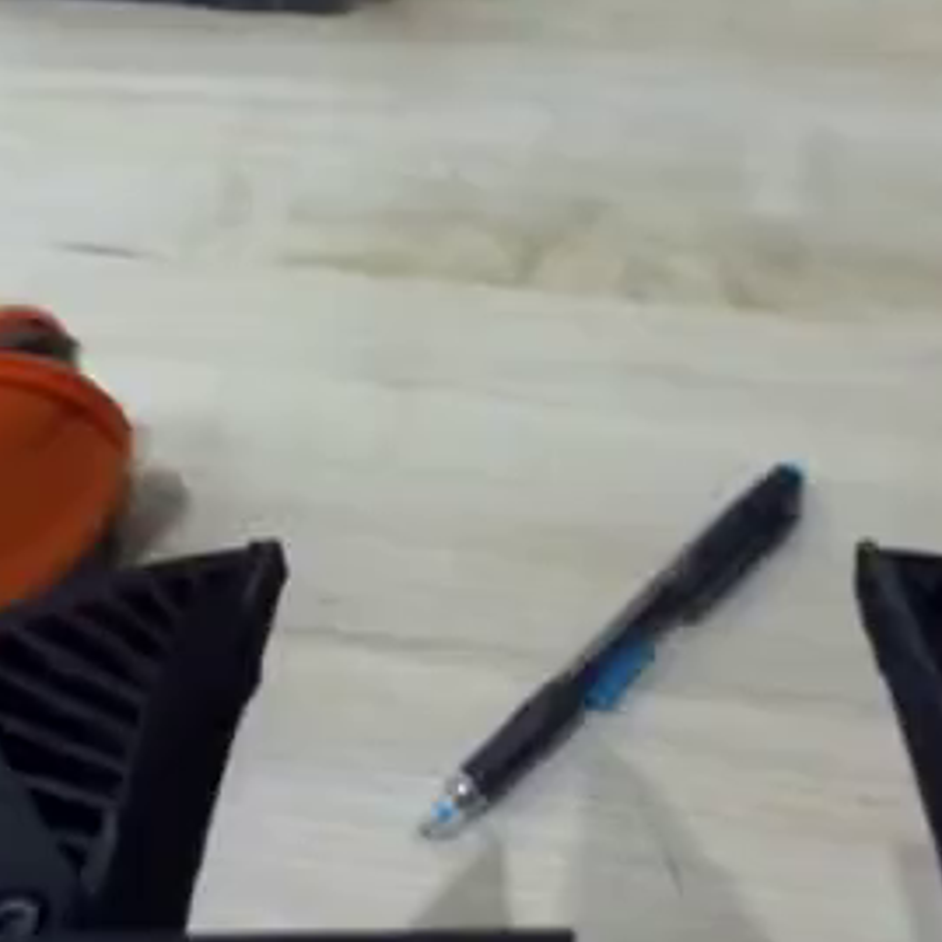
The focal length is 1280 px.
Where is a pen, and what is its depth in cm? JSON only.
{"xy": [758, 520], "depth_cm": 35.6}
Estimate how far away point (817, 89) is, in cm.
47.6
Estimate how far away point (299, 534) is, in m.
0.373
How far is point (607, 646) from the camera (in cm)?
34.0
